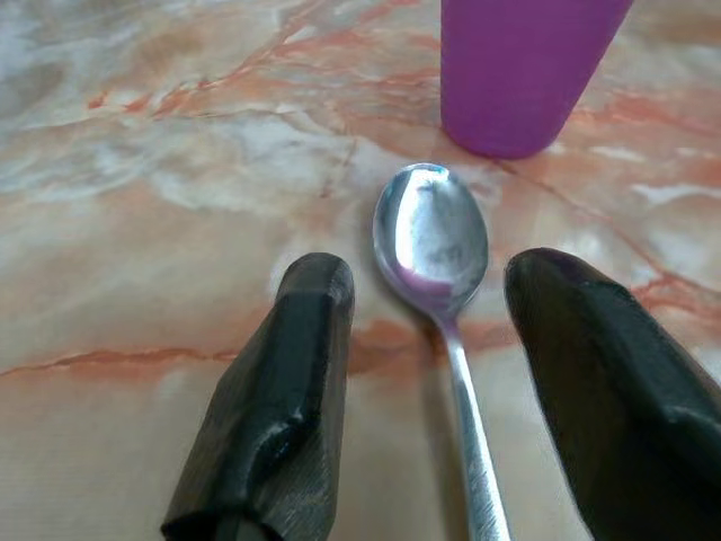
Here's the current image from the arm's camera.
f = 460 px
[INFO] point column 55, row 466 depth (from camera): 12.0 cm
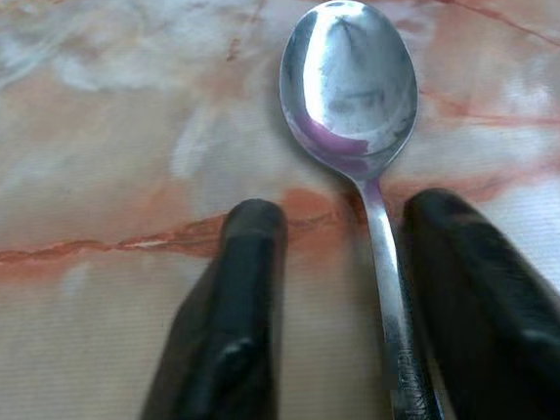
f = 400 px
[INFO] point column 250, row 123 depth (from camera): 12.5 cm
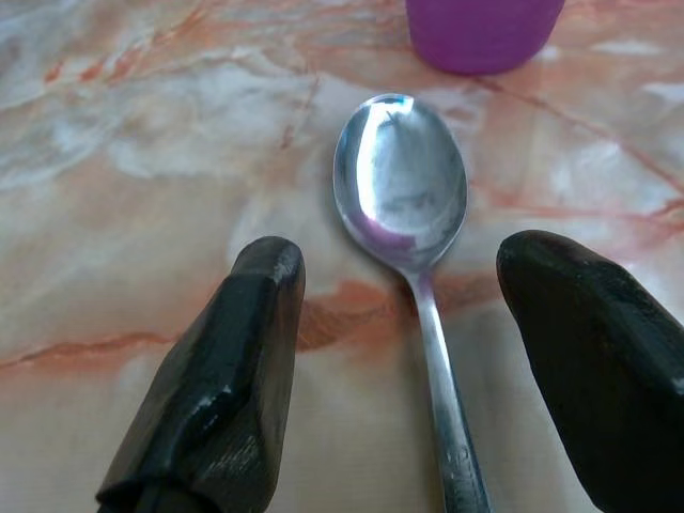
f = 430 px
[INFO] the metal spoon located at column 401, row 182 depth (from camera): 12.5 cm
